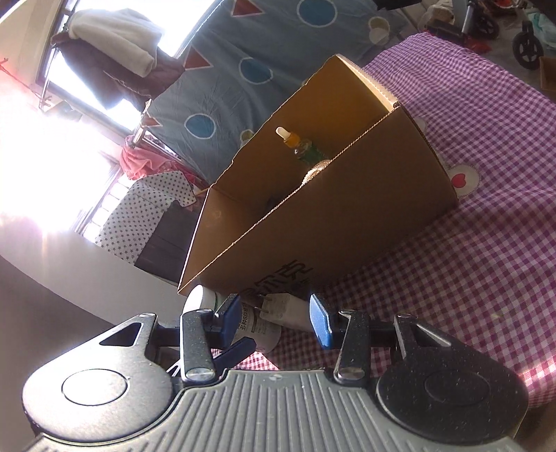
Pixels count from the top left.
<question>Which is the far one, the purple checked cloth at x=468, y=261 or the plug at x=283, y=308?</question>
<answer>That's the plug.</answer>
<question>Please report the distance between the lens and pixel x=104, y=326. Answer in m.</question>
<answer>Estimated at 0.791 m.</answer>
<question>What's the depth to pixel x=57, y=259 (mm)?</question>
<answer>It's roughly 731 mm from the lens.</answer>
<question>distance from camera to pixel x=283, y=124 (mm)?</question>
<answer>The depth is 336 mm.</answer>
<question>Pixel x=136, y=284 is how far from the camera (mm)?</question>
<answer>That's 939 mm.</answer>
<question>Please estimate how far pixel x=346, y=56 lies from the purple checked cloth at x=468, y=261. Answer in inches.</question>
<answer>Roughly 56.4 in.</answer>
